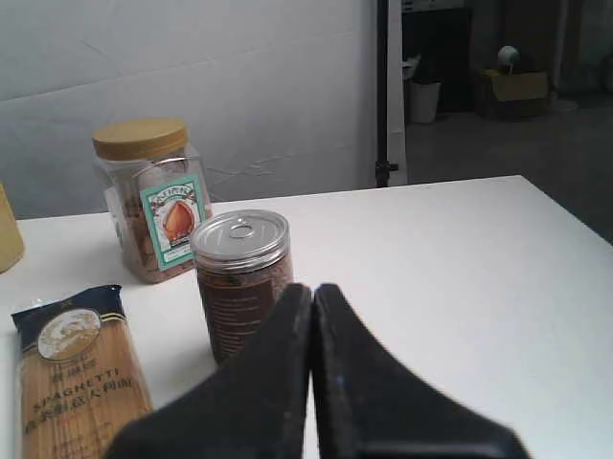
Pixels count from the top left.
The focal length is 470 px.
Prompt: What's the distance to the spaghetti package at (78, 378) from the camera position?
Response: It's 36.3 centimetres away.

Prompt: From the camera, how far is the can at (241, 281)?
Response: 33.5 centimetres or so.

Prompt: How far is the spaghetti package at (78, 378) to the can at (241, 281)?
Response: Best guess: 15.2 centimetres.

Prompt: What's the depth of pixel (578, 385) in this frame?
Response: Estimated at 36.2 centimetres.

